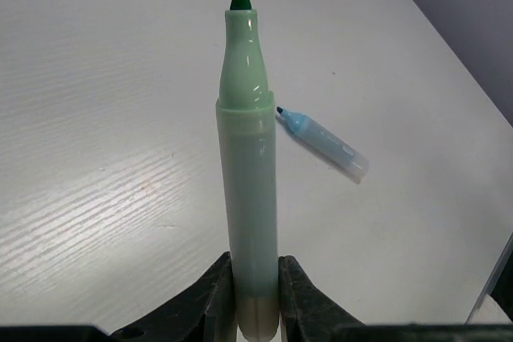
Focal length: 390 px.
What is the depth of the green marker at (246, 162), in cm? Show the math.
True size ≈ 1.3 cm
Endpoints: (222, 163), (275, 161)
Apparent size = √((275 - 222)² + (163 - 161)²) = 53 px
Depth = focal length · true size / apparent size = 390 · 1.3 / 53 = 9.6 cm
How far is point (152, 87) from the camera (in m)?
0.297
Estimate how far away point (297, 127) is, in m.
0.343
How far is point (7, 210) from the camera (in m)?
0.216
